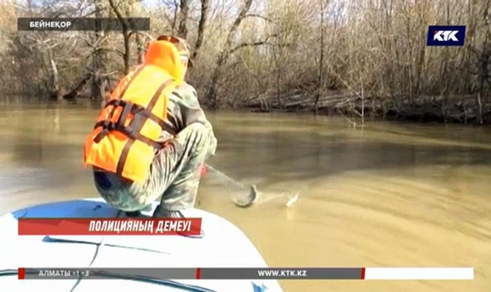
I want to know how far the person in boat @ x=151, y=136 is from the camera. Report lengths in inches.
Around 158.7 in.

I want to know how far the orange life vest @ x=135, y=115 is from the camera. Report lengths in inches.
Around 156.9 in.

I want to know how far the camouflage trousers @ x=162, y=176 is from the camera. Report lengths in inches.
Around 163.3 in.

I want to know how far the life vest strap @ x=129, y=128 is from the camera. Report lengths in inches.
Around 156.6 in.

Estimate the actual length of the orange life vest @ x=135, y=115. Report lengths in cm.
My estimate is 70.7 cm.

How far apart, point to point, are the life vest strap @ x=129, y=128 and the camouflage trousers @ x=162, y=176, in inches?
Close to 12.9 in.

